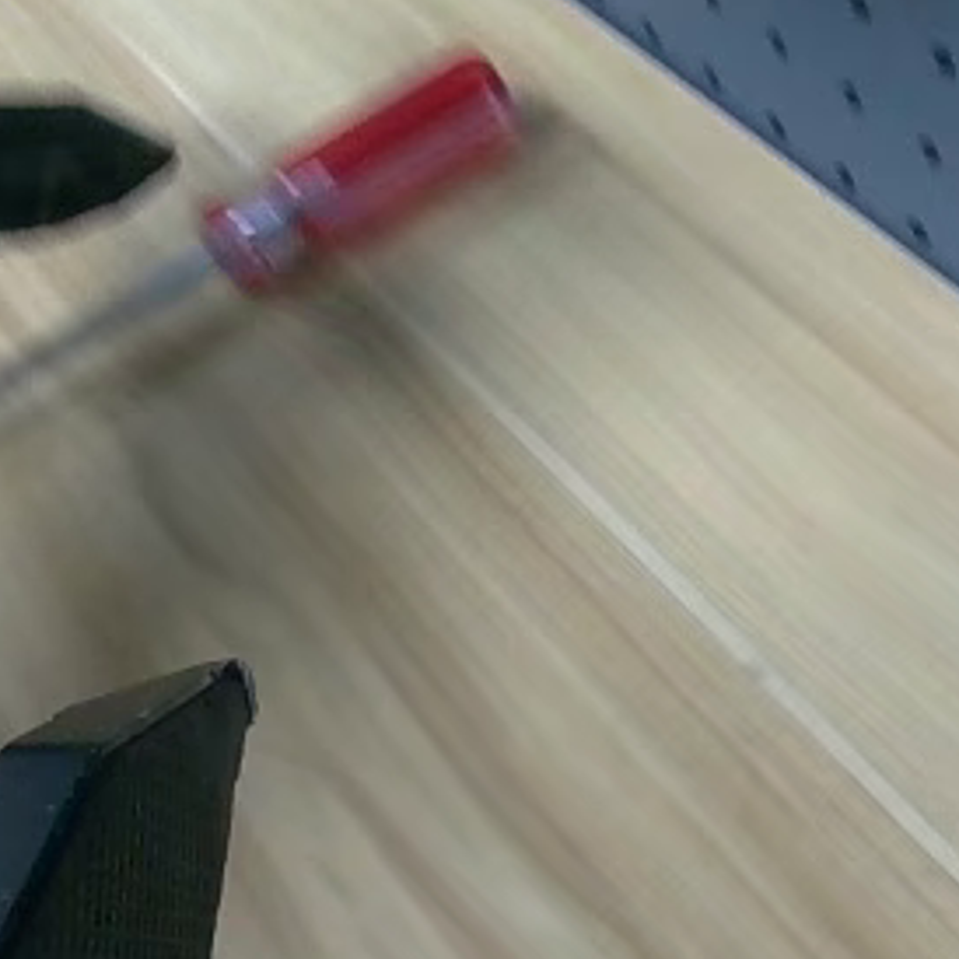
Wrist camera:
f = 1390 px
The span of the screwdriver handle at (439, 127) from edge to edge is 2.5 cm.
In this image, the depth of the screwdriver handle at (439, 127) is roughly 34.1 cm.
